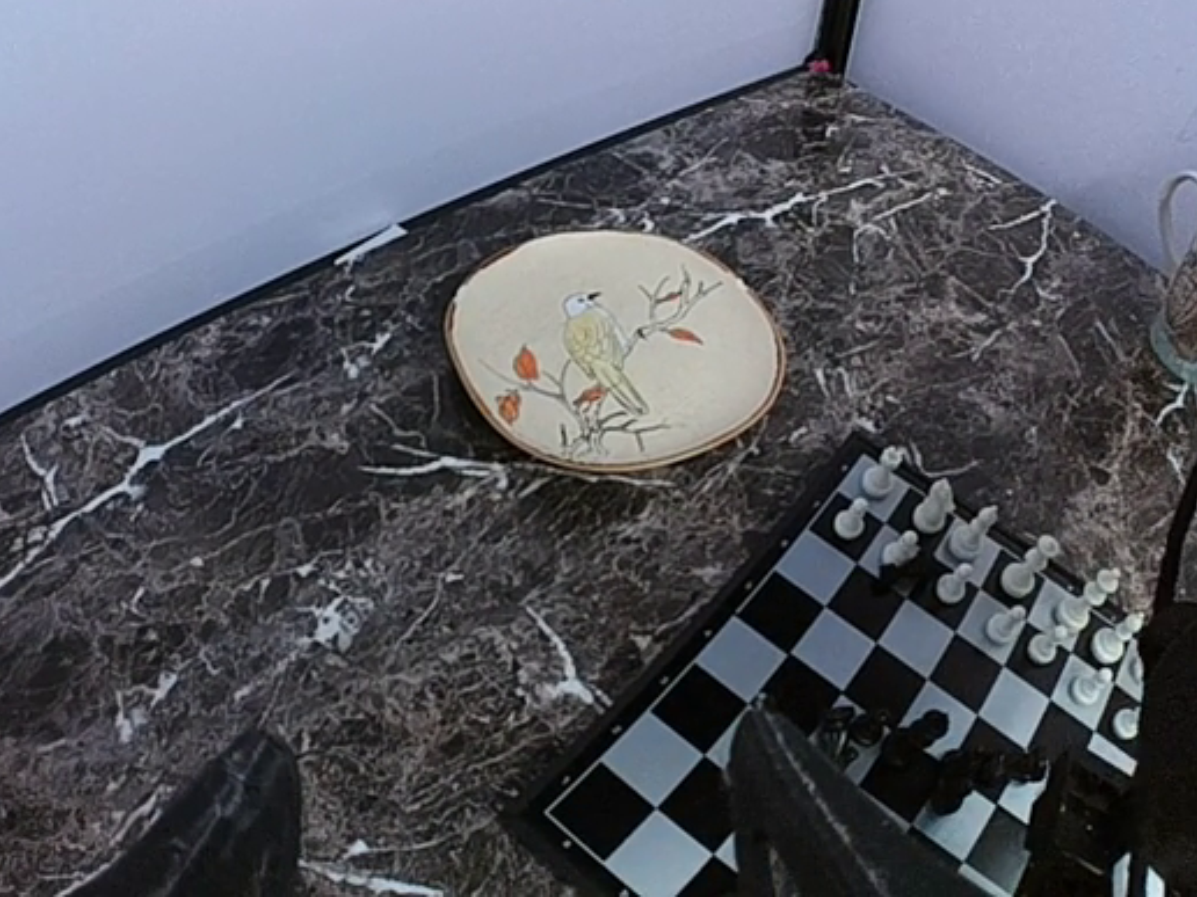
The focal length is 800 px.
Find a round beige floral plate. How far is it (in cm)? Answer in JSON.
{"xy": [613, 351], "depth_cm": 47.6}
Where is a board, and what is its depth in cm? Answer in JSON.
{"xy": [627, 817], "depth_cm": 28.2}
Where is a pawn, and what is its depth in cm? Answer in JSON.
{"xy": [952, 585], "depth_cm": 34.0}
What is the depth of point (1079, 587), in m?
0.336
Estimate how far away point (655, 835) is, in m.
0.276
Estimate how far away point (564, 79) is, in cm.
63.3
